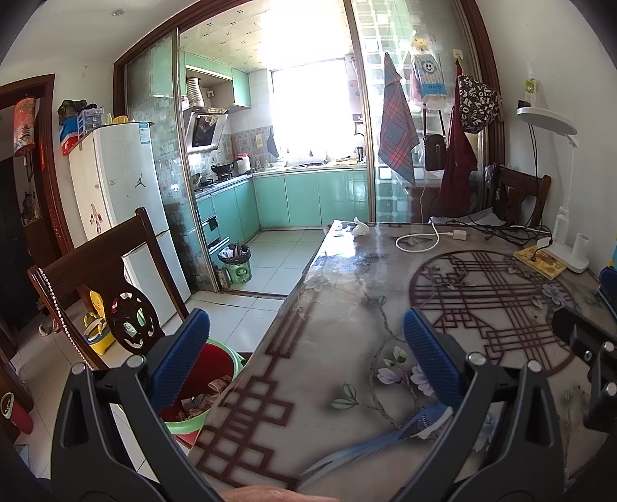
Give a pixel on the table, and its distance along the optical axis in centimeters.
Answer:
(347,309), 41.6 centimeters

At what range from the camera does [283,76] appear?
2.831 metres

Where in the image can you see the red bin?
(210, 380)

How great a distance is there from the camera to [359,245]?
0.662 meters

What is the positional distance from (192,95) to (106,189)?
1704 millimetres

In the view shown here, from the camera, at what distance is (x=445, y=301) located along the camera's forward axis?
388mm

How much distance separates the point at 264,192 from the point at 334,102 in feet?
5.029

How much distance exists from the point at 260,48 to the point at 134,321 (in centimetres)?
285.7

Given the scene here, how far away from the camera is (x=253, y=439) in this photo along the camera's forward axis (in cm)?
20.1

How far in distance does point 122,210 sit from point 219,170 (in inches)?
66.17

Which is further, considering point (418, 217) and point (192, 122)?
point (192, 122)

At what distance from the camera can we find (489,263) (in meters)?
0.471

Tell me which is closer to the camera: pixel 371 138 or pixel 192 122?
pixel 371 138

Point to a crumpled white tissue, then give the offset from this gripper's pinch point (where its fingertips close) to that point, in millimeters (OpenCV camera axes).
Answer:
(361, 227), offset (165, -80, 587)

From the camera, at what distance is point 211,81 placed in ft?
7.628

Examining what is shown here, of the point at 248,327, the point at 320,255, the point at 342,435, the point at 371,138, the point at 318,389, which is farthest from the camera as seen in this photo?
the point at 248,327

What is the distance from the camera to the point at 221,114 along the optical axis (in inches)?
98.59

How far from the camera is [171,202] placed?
1673 millimetres

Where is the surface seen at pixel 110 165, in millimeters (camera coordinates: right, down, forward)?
(-1208, -469, 1025)

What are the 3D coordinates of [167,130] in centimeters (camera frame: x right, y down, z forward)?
(-105.6, -84.3, 142.5)
